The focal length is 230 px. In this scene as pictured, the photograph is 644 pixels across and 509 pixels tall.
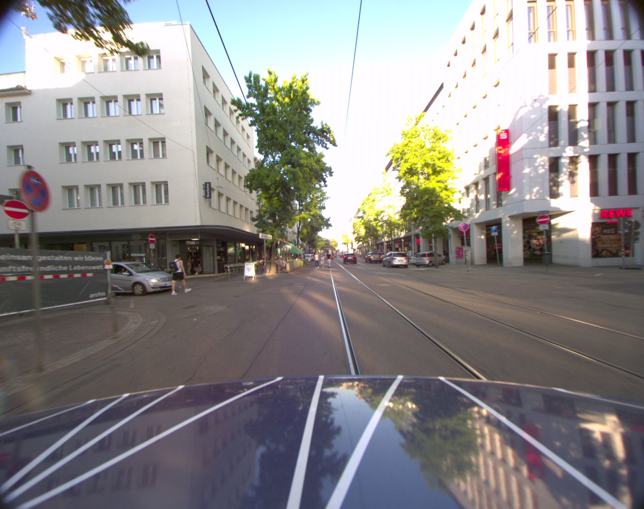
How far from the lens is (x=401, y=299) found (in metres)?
7.75

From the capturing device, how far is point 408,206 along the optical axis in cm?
2237

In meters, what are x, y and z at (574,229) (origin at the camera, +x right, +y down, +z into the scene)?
(17.30, -1.70, 16.05)

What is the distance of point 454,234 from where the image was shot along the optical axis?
2533 centimetres

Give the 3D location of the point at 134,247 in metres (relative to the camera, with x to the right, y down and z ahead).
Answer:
(-17.43, -0.63, 21.69)

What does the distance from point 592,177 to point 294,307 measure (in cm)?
2217

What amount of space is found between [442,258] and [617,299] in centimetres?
1744

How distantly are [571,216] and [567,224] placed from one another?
560 mm

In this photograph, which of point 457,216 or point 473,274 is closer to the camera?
point 473,274

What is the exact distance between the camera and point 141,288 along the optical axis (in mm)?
10384

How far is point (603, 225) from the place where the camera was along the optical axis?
52.5 feet

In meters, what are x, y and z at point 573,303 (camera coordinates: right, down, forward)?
(7.19, 1.40, 6.64)

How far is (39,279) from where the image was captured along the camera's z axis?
6.86 metres

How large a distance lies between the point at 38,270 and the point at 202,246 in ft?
40.4

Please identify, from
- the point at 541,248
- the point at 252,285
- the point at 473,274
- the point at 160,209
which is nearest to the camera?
the point at 252,285

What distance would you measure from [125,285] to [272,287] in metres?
6.48

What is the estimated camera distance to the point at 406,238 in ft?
149

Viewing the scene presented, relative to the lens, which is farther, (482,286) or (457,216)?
(457,216)

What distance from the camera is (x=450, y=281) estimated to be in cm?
1226

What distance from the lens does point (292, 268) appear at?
2439 cm

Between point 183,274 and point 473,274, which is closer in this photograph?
point 183,274

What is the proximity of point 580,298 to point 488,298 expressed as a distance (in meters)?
2.63

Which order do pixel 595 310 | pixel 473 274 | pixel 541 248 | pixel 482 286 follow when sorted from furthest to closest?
pixel 541 248 > pixel 473 274 > pixel 482 286 > pixel 595 310
